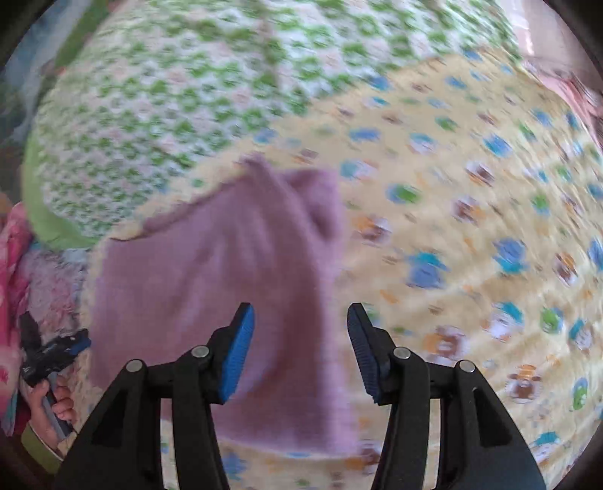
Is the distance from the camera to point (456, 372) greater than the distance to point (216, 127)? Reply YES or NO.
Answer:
NO.
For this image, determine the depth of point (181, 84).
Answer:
26.5 centimeters.
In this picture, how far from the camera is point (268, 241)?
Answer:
23.1 centimeters.
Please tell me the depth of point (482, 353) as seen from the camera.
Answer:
11.0 centimeters.
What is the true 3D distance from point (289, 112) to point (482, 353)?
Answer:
38.9 centimeters.
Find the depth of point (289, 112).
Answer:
32.8 centimeters.
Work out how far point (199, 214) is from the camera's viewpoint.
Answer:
29.9 centimeters.
